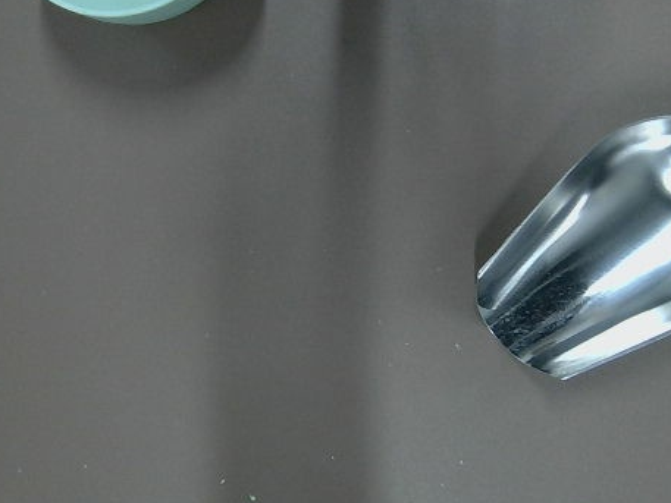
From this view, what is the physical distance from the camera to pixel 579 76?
363 mm

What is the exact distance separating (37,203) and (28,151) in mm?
31

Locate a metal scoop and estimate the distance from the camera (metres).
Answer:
(627, 247), 0.335 metres

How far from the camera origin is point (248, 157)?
38.4 cm

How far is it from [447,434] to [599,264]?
120mm

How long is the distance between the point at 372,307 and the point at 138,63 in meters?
0.194

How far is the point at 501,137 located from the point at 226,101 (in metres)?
0.154

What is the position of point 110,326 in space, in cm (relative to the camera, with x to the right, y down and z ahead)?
(-13.0, 4.3, 39.1)

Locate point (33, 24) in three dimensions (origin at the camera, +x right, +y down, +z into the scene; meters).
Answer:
(-0.179, -0.135, 0.402)

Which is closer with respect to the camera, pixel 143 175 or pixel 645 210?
pixel 645 210

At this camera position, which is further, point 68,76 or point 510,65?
point 68,76

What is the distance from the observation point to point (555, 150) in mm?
363

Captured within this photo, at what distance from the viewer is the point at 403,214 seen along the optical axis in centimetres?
37.2

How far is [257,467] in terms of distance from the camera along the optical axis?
0.379 m

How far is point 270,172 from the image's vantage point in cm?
38.2

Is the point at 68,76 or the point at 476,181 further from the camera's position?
the point at 68,76

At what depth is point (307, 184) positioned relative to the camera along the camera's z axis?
1.245 feet

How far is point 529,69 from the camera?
0.366 metres
